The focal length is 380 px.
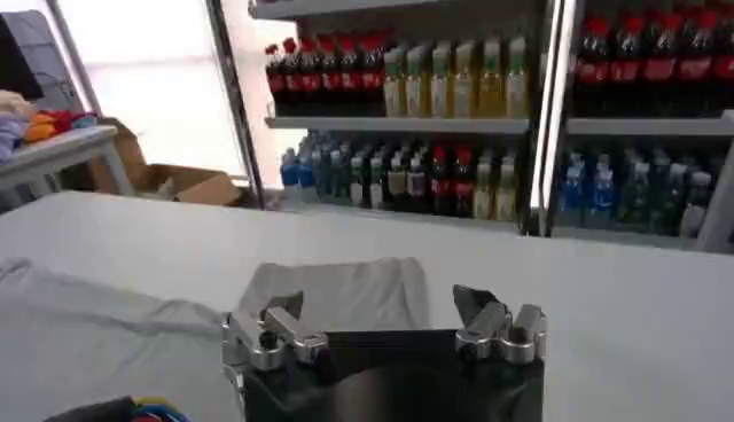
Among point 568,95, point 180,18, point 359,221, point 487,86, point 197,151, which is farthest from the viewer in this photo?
point 197,151

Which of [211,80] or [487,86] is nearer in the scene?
[487,86]

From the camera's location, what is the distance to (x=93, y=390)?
0.961 feet

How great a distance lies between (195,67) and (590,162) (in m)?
2.098

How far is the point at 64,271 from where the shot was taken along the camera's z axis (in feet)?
1.492

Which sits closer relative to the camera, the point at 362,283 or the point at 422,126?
the point at 362,283

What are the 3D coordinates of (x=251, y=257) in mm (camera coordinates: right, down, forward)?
(-139, 46, 442)

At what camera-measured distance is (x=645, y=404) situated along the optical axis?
24.6 cm

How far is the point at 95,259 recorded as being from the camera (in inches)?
18.50

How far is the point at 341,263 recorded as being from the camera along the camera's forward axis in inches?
16.38

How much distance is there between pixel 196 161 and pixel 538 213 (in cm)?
222.0

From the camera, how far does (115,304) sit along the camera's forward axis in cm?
38.8

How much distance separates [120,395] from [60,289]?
213 mm

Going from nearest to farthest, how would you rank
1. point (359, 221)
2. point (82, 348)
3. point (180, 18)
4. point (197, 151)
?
point (82, 348) < point (359, 221) < point (180, 18) < point (197, 151)

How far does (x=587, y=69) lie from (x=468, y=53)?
0.312 metres

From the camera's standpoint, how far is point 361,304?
1.162 feet

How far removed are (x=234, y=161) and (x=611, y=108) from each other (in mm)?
2066

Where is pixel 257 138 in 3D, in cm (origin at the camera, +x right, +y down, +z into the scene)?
(-67.3, -47.3, 224.5)

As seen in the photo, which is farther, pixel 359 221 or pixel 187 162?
pixel 187 162

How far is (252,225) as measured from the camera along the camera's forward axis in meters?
0.512

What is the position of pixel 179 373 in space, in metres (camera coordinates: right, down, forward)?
(-0.153, 0.124, 0.301)

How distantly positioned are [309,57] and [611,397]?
1.244 meters

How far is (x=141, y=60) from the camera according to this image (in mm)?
2305
